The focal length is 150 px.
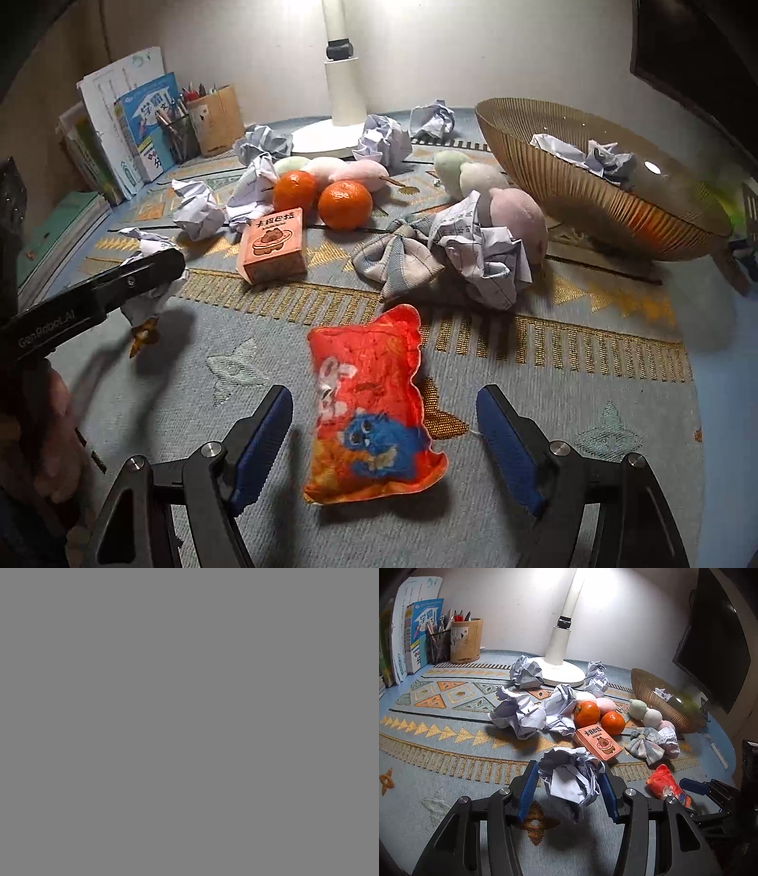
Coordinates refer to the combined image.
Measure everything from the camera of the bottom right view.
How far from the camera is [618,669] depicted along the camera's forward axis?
0.46 metres

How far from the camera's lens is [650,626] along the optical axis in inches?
13.85

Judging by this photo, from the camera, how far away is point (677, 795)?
0.452 feet

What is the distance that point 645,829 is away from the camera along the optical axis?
45 millimetres

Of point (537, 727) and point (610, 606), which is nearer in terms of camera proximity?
point (537, 727)

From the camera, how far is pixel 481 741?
15.6cm

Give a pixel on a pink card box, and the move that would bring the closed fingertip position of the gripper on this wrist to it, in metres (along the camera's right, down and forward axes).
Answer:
(598, 742), offset (0.040, -0.014, 0.049)

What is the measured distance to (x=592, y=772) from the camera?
104 millimetres

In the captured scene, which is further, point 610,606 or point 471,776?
point 610,606

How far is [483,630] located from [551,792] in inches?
18.35

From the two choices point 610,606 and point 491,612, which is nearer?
point 491,612

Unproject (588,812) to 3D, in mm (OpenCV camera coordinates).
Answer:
(21, 88, 129)

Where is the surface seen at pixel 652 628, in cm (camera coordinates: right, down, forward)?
(30.0, -34.2, 35.6)

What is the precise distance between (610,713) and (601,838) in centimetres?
17.6

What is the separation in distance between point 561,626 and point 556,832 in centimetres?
39.0

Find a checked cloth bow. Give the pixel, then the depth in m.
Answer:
(649,745), 0.208 m

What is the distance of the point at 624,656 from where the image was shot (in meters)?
0.43

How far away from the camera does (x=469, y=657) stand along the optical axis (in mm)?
291

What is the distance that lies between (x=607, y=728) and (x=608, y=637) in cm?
33.5

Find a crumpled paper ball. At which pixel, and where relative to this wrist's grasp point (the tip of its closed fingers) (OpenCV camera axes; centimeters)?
(572, 781), offset (0.4, 0.4, -3.4)
